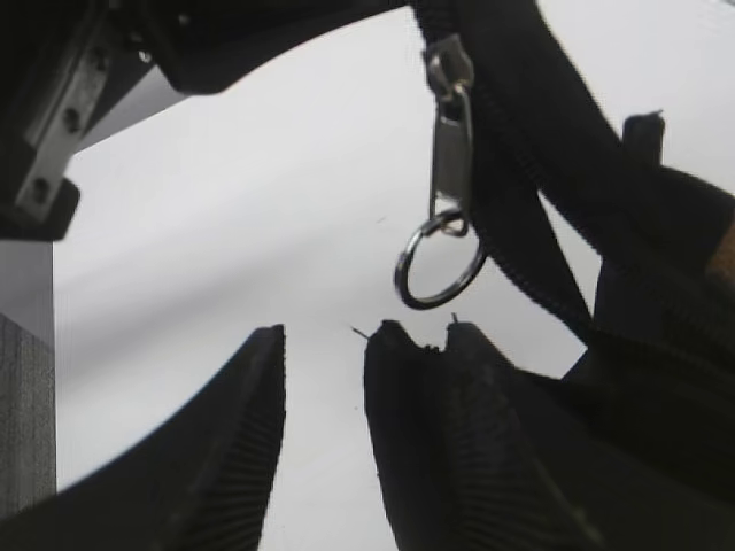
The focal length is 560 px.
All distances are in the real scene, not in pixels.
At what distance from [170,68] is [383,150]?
32.4 cm

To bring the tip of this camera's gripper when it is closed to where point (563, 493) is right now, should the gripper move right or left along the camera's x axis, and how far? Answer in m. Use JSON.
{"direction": "right", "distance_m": 0.023}

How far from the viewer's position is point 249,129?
1.715 ft

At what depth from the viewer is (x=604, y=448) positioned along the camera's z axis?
7.5cm

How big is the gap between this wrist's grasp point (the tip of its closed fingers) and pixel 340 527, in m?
0.198

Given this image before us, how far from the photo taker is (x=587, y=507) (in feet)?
0.199

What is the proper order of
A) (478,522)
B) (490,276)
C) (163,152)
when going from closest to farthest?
(478,522) → (490,276) → (163,152)

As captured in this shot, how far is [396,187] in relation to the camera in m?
0.411

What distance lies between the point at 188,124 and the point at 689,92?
0.438 meters

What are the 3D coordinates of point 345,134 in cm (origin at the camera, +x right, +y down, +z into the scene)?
(-2.1, -10.0, 46.8)

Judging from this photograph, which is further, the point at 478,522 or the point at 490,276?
the point at 490,276

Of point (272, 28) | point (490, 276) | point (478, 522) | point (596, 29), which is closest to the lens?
point (478, 522)

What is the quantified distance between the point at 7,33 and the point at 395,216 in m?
0.310

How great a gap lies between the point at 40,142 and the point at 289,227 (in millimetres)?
331

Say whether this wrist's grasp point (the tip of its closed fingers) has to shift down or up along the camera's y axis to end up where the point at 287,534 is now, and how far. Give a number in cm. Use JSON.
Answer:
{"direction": "down", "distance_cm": 11.8}

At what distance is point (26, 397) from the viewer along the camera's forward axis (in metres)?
1.034

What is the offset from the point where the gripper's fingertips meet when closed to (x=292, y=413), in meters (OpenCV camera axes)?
(-0.045, 0.068, 0.211)

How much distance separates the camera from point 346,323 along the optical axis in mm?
357

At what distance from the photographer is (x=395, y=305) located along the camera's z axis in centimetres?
35.0

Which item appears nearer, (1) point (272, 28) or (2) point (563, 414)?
(2) point (563, 414)

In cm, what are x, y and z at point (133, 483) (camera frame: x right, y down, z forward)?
(-2.8, 2.7, 6.7)

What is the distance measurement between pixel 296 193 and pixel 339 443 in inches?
8.20

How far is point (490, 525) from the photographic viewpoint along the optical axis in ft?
0.282

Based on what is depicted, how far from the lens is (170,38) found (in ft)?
0.388

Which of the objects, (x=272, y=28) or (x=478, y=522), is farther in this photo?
(x=272, y=28)

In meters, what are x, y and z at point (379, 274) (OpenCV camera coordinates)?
(0.006, 0.013, 0.370)
